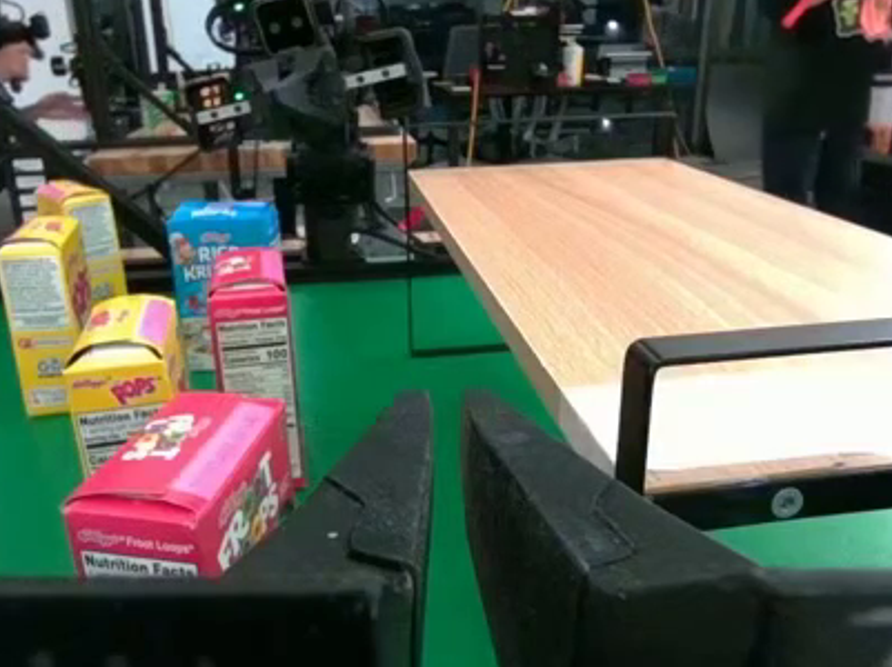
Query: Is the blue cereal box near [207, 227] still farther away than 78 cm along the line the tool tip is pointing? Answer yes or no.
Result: No.
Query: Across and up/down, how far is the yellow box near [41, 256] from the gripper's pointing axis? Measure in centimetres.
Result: 23.6 cm left and 8.1 cm down.
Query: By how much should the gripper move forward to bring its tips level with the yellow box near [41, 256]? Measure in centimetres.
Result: About 35.4 cm.
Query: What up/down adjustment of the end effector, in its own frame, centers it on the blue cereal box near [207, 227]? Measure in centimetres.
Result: 7.7 cm down.
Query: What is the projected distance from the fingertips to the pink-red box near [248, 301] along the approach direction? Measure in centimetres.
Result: About 27.5 cm.
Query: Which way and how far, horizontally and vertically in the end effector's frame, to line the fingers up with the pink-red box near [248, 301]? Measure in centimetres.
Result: 8.8 cm left and 8.2 cm down.
